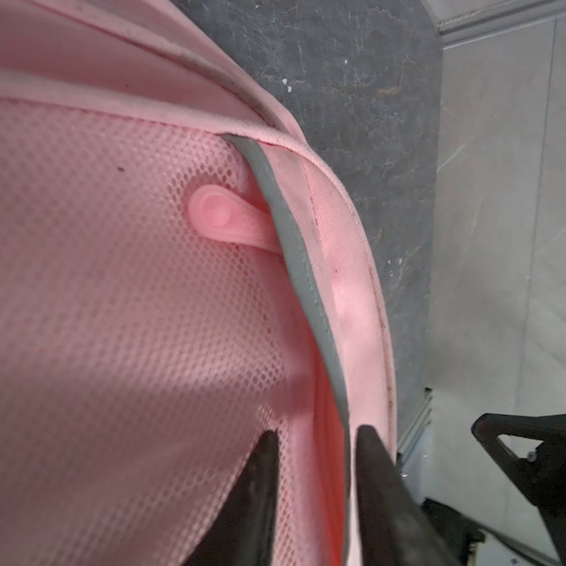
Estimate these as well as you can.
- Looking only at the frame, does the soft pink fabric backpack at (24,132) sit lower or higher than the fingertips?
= higher
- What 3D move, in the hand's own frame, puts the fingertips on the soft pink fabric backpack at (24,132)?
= 57 mm left, 82 mm up, 6 mm forward
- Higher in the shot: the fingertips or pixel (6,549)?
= the fingertips
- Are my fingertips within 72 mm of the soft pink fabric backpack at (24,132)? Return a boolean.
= false
